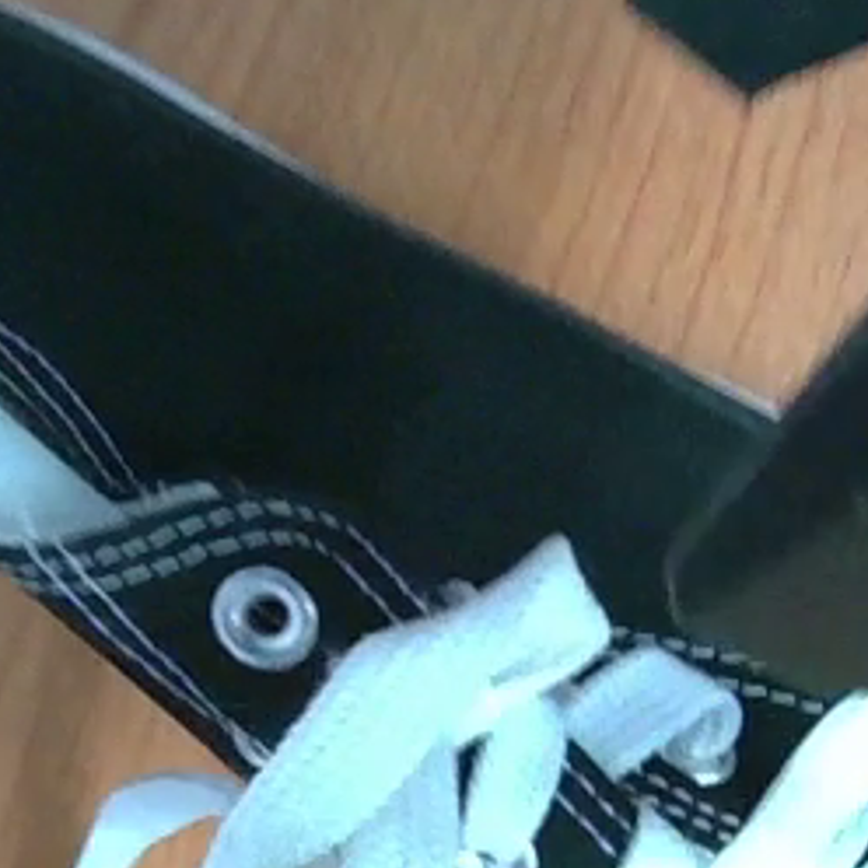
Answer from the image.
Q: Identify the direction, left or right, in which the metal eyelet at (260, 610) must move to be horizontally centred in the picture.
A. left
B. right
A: B
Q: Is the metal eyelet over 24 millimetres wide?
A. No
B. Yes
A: A
